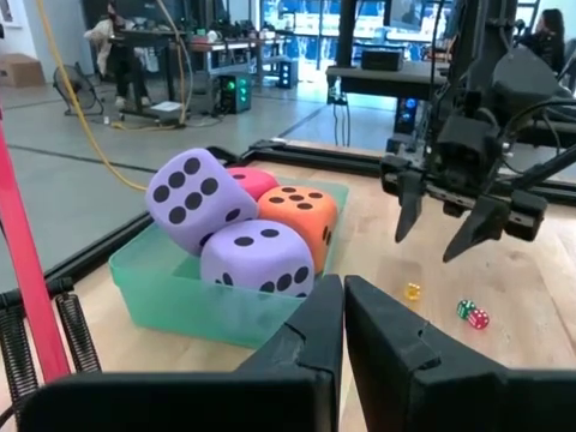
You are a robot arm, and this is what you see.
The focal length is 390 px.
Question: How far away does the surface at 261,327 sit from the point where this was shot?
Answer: The surface at 261,327 sits 12.5 inches from the camera.

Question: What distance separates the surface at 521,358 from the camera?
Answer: The depth at the surface at 521,358 is 13.5 inches.

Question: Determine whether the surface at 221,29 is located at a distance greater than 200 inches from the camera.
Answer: no

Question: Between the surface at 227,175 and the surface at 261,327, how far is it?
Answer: Between the surface at 261,327 and the surface at 227,175, the distance is 5.5 inches.

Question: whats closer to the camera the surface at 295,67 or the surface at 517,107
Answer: Of the surface at 517,107 and the surface at 295,67, the one nearer the lens is the surface at 517,107.

